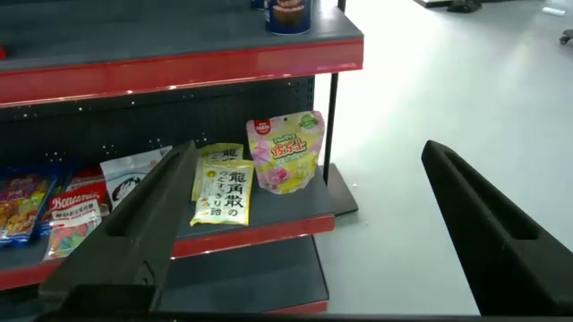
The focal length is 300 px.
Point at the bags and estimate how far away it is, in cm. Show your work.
Location: (286, 152)
Opposite edges: (253, 159), (321, 147)
Apparent span = sqrt((321 - 253)^2 + (159 - 147)^2) = 69 px
Physical span ≈ 16.3 cm
Depth = focal length * physical span / apparent span = 300 * 16.3 / 69 = 70.9 cm
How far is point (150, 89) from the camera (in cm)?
37.1
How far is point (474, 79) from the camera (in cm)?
220.6
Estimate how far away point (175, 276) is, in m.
1.01
